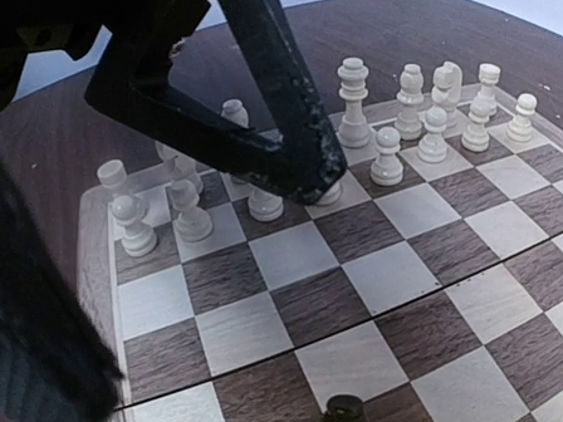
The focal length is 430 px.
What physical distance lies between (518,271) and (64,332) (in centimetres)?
16.8

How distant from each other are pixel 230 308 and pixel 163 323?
1.08 inches

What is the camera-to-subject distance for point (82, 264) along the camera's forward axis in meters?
0.189

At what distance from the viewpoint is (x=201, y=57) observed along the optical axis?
1.426 feet

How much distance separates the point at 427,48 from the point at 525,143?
8.68 inches

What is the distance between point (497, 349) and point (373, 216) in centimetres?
8.1

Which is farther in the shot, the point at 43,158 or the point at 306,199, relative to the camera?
the point at 43,158

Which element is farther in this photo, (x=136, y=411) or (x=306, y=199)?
(x=136, y=411)

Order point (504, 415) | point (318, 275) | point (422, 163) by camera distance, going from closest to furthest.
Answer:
point (504, 415) → point (318, 275) → point (422, 163)

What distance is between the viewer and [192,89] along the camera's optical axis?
0.373 metres

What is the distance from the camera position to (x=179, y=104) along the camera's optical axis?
0.109 metres

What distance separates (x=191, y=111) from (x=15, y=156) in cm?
32.3

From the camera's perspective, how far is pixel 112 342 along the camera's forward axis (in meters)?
0.155

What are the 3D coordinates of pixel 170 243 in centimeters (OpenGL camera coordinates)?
(-5.1, -1.4, -19.2)

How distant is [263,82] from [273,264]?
0.097 m

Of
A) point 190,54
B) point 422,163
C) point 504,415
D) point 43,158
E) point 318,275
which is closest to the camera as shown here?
point 504,415

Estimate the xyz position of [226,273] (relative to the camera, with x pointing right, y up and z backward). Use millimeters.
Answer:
(-23, -25, -174)

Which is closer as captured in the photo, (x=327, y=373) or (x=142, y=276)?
(x=327, y=373)

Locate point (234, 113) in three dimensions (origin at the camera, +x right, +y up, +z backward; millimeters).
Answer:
(-22, 45, -196)

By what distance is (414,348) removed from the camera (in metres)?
0.137

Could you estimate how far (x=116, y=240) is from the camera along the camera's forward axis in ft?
0.651

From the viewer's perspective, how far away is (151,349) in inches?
5.91

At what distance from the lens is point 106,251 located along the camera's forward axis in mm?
193
